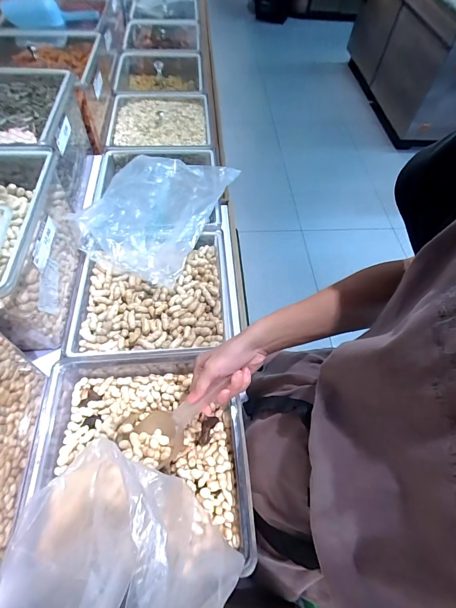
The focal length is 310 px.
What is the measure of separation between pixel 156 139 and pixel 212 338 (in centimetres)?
64.3

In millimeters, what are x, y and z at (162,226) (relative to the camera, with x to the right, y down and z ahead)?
(-146, -172, 691)

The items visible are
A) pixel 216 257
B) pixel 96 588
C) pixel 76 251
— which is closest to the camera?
pixel 96 588

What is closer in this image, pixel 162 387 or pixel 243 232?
pixel 162 387

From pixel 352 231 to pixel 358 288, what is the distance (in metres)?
1.856

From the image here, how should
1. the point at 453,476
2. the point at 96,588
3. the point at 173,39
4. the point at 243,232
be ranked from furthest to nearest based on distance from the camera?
the point at 243,232, the point at 173,39, the point at 96,588, the point at 453,476

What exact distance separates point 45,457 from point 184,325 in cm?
30.2

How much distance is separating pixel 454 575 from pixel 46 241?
0.580 meters

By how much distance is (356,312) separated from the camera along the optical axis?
16.29 inches

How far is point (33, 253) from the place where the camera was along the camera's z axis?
1.515 feet

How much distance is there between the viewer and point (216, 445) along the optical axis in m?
0.503

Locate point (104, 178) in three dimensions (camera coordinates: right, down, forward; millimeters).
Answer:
(-332, -337, 834)

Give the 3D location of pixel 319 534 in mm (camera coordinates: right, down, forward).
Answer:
(73, 183, 248)

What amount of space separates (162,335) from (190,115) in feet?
2.494

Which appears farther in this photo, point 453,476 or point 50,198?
point 50,198

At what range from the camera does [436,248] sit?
0.796ft

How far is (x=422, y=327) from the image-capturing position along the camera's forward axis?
0.708 feet

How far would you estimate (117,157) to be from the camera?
859 millimetres

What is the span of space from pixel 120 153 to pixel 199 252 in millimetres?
403

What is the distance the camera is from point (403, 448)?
21.8cm

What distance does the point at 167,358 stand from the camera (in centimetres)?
53.8

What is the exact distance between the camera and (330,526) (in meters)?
0.244

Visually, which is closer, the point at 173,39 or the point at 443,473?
the point at 443,473
